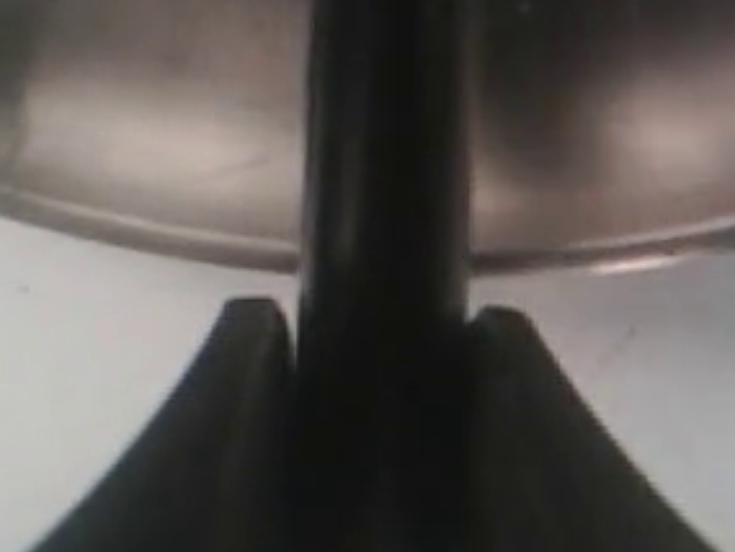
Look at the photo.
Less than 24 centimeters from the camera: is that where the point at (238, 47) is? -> yes
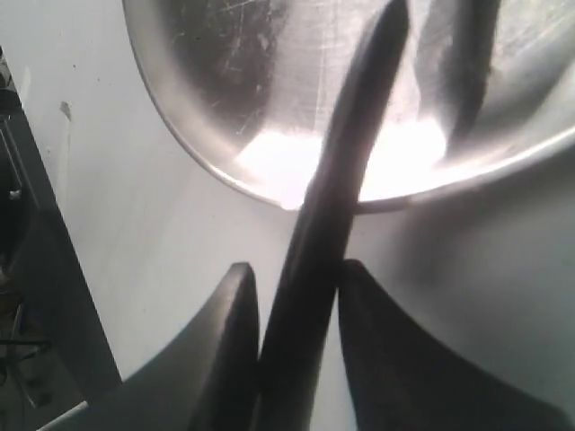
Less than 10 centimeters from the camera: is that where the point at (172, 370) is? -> yes
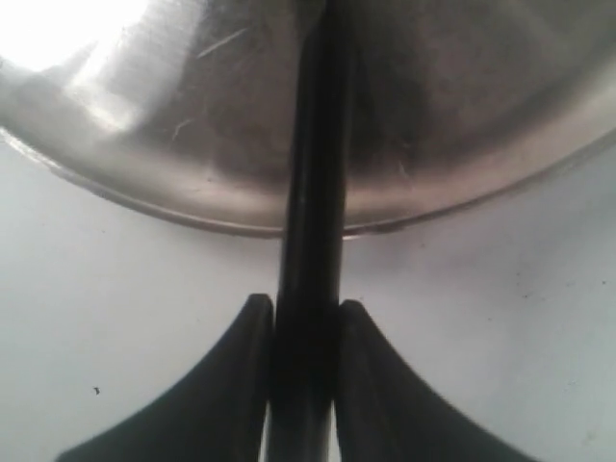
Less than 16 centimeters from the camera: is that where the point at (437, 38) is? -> yes
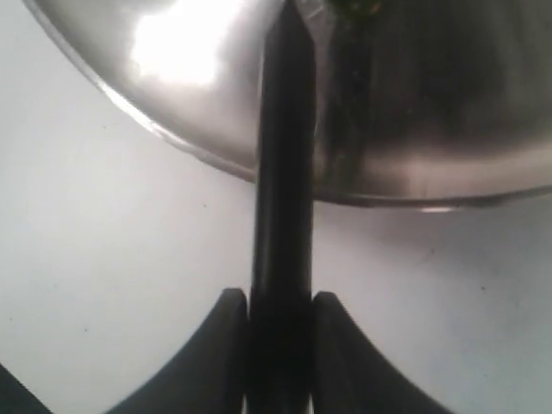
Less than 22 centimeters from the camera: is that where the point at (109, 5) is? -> yes
